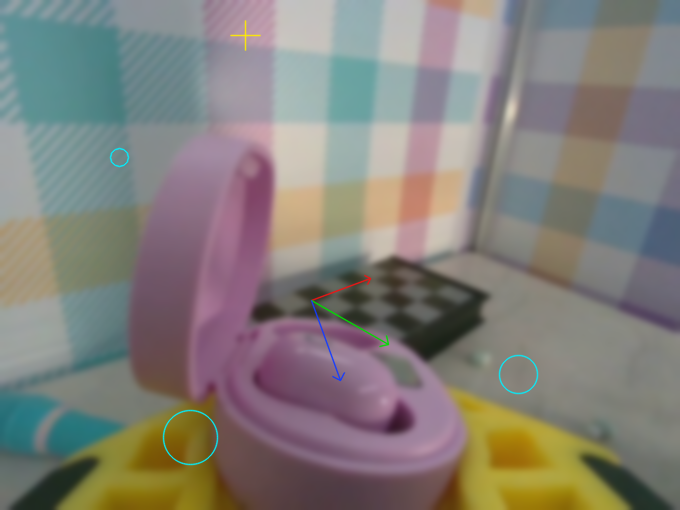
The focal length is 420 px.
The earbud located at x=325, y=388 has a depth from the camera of 5.7 centimetres.
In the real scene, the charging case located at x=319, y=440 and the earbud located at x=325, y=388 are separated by 0.8 centimetres, point to point.
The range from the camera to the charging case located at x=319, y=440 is 5.1 centimetres.
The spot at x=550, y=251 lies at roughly 82.2 centimetres from the camera.
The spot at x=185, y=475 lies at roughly 5.7 centimetres from the camera.
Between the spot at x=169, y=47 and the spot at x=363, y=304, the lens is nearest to the spot at x=169, y=47.
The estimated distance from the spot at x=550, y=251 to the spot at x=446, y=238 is 20.3 centimetres.
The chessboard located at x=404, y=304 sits 55.2 centimetres from the camera.
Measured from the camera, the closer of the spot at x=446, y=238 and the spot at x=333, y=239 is the spot at x=333, y=239.
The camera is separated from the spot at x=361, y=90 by 60.6 centimetres.
